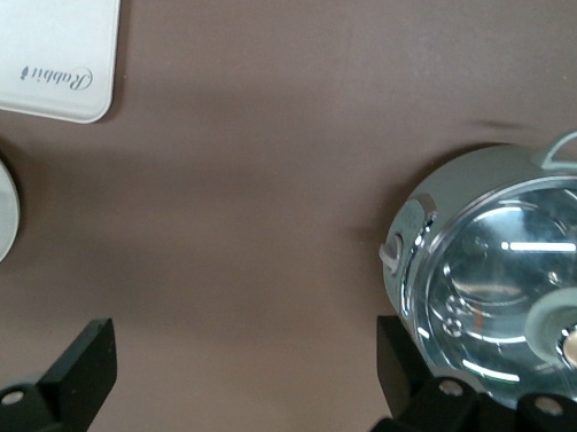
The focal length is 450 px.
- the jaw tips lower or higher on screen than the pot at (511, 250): Lower
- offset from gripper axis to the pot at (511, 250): Right: 25.6 centimeters, down: 6.3 centimeters
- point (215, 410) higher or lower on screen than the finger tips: Lower
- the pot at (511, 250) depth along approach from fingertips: 28.3 centimeters
